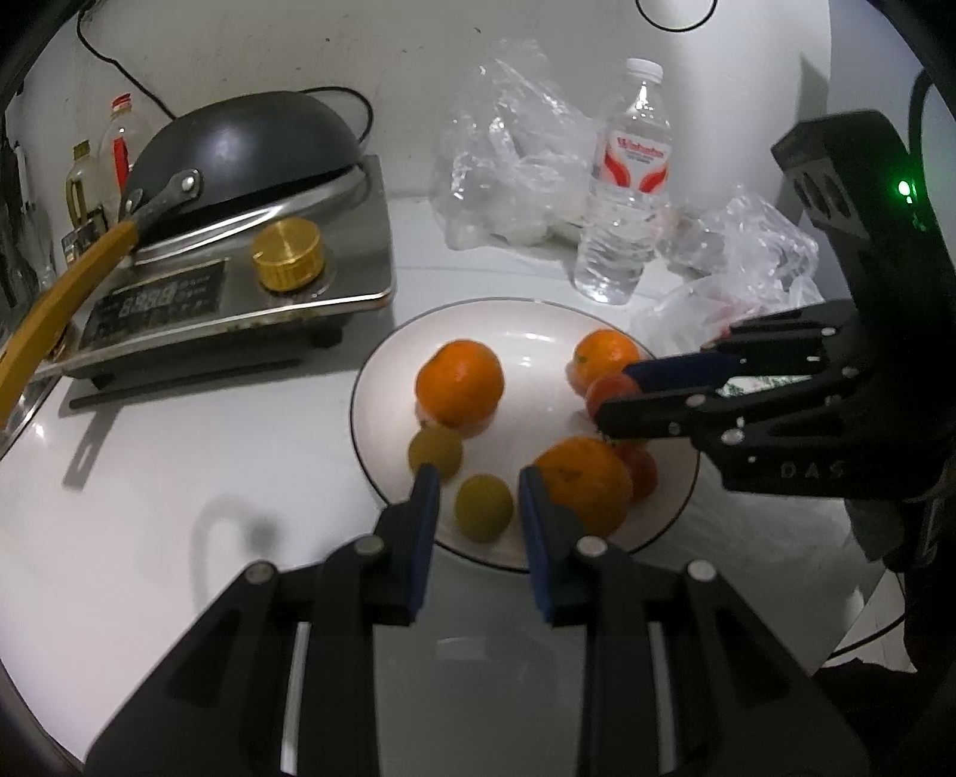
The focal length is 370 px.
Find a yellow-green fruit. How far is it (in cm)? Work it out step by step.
Location: (436, 446)
Edge pixels: (409, 445), (462, 459)
Apparent size = sqrt((462 - 409)**2 + (459 - 445)**2) = 55 px
Actual size ~ 2.4 cm
Depth = focal length * actual size / apparent size = 370 * 2.4 / 55 = 16.1 cm
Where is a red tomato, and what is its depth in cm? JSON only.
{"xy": [609, 387], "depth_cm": 16.2}
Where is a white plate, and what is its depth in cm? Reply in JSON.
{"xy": [532, 338], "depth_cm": 23.5}
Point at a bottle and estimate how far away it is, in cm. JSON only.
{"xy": [632, 158], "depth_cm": 22.3}
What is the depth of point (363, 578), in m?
0.068
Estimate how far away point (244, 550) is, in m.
0.135
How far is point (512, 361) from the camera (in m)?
0.230
